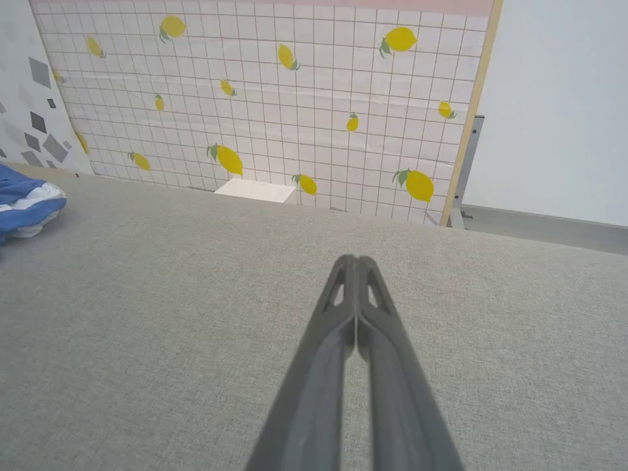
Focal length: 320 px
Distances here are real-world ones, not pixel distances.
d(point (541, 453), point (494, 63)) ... 0.924 m.
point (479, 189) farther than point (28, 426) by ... 0.783 m.
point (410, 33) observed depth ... 0.706 m.
